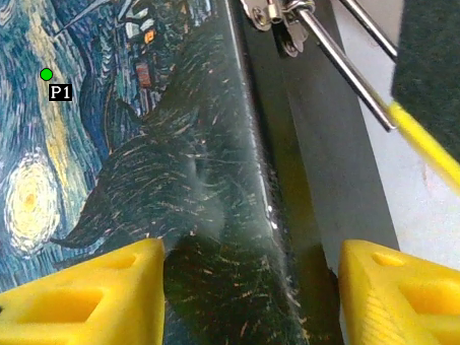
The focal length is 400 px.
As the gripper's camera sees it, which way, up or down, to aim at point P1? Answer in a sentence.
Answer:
Pointing the TCP at point P1 means moving it in the image up.
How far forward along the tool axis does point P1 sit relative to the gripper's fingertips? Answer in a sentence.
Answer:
The along-axis distance from the fingertips to point P1 works out to 5.7 cm.
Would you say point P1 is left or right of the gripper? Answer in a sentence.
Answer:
Horizontally, point P1 is offset from the gripper to the left.
